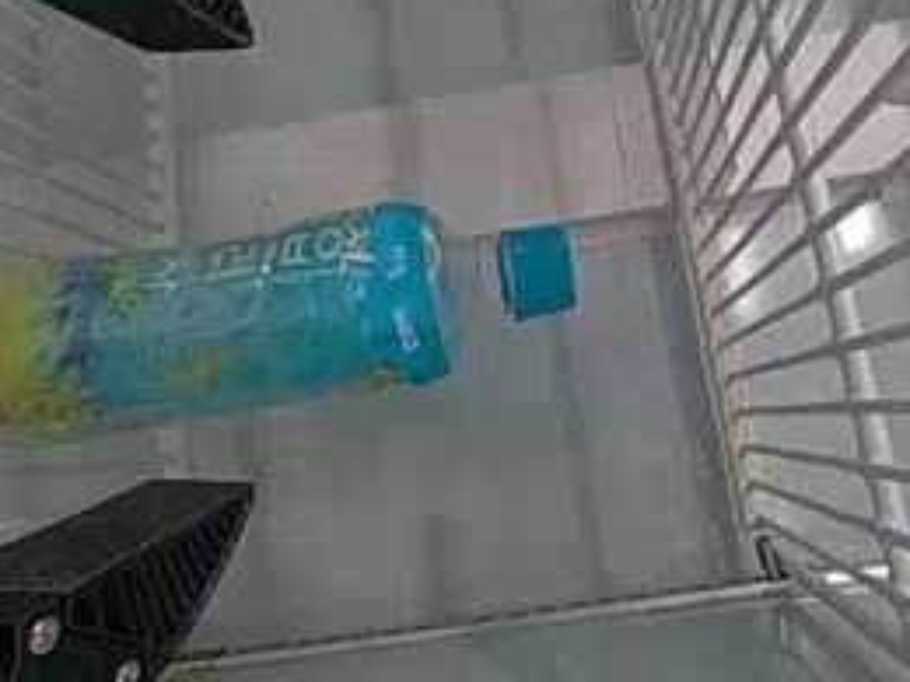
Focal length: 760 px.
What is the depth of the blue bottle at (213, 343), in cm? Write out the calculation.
Physical size ≈ 5.2 cm
Edge pixels: (198, 250), (224, 409)
Size in pixels = √((224 − 198)² + (409 − 250)²) = 161 px
Depth = focal length × physical size / size in pixels = 760 × 5.2 / 161 = 24.5 cm
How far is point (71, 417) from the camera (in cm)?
24.5
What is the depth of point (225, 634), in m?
0.39
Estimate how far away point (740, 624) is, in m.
0.32
